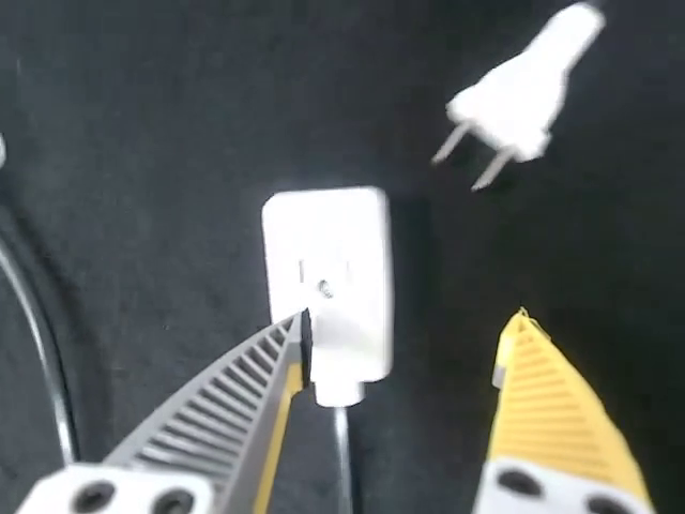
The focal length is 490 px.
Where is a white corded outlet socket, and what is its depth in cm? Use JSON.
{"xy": [326, 238], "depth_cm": 12.4}
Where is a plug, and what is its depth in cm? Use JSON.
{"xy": [510, 109], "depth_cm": 12.5}
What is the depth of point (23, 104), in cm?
16.1
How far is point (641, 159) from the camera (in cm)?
13.3
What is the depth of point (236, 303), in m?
0.151
